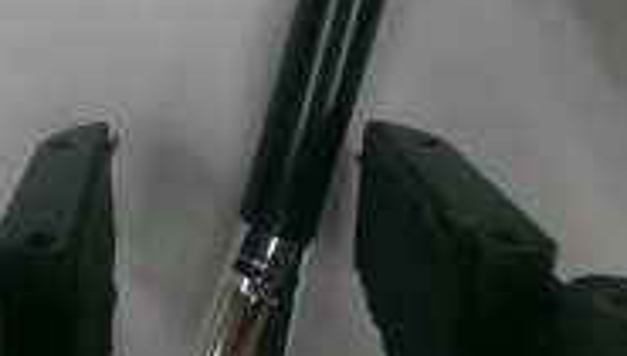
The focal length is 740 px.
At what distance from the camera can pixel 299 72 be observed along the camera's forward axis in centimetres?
10.4

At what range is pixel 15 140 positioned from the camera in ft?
0.355

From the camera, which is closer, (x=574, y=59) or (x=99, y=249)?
(x=99, y=249)

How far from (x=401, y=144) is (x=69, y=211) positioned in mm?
40

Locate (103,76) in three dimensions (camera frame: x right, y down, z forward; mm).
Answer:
(-32, -15, 108)

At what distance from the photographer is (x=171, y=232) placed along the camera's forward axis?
11.6cm

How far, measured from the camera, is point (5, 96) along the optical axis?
0.106m

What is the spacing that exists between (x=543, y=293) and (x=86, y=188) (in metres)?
0.046

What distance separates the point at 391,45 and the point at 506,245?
0.049 m

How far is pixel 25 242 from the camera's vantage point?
0.218 feet

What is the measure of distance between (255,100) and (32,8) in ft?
0.120

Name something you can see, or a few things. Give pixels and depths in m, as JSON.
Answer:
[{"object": "bright metal ferrule", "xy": [225, 354], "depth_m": 0.105}]

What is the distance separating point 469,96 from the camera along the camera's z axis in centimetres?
11.8

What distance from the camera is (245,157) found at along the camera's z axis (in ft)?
0.376

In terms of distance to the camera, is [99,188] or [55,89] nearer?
[99,188]

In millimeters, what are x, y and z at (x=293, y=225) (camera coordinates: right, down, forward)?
(-3, 6, 96)

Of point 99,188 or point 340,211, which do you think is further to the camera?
point 340,211

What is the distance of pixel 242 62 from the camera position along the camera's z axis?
111mm
